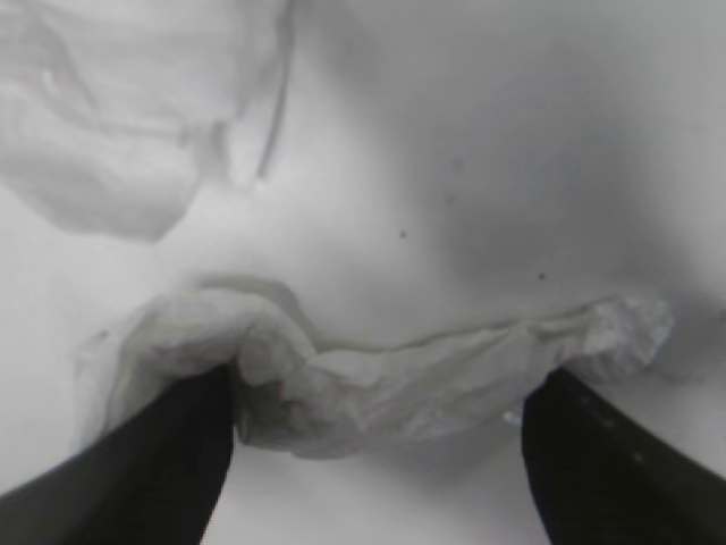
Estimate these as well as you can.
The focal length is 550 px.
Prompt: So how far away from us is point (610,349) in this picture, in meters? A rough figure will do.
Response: 0.11 m

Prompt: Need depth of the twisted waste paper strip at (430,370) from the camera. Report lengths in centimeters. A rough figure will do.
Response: 11 cm

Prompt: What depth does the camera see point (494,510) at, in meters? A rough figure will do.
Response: 0.14 m

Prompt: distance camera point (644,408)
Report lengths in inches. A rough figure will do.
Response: 5 in

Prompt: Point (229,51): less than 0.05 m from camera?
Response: no

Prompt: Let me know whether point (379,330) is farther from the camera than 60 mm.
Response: yes

